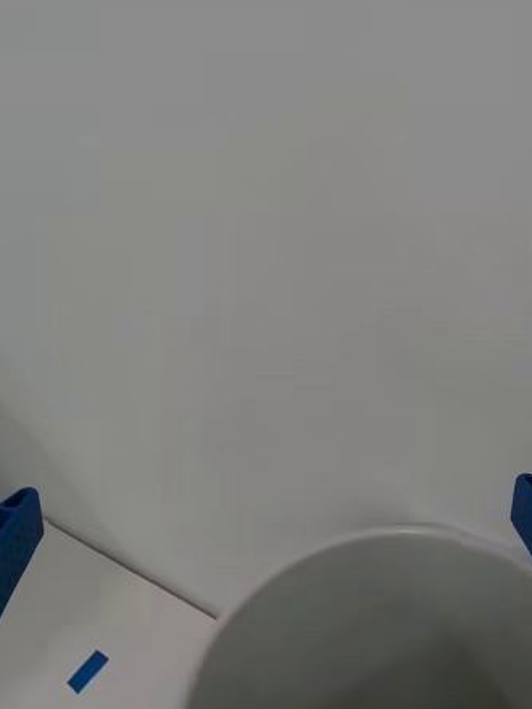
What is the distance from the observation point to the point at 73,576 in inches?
25.92

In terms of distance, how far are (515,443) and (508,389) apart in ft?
0.102

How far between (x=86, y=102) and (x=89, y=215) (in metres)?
0.075

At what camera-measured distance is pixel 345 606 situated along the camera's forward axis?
1.194 ft

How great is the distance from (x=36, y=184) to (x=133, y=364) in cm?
14.2

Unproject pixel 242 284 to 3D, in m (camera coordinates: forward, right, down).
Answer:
(0.362, -0.013, -0.040)

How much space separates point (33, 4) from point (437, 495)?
357 mm

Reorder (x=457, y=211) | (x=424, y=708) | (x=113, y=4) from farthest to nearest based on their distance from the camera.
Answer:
(x=424, y=708)
(x=113, y=4)
(x=457, y=211)

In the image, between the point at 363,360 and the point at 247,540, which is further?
the point at 247,540

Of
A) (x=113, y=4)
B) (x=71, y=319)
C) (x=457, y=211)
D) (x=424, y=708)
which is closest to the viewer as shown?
(x=457, y=211)

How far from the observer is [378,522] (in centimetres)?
39.6

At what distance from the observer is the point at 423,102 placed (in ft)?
0.836

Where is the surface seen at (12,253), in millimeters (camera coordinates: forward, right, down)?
(486, -195, -78)

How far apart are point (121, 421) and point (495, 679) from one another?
317 millimetres

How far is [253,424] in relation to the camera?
41.9 centimetres

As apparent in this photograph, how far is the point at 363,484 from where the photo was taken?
0.387 metres

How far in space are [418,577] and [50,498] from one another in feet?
1.504

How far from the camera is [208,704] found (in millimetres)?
305

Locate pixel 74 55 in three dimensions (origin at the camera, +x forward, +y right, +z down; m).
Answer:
(0.346, -0.107, -0.168)

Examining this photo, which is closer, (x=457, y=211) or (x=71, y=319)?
(x=457, y=211)

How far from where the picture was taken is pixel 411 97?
25.7 centimetres

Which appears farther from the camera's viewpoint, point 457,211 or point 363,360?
point 363,360

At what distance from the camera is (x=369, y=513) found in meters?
0.397
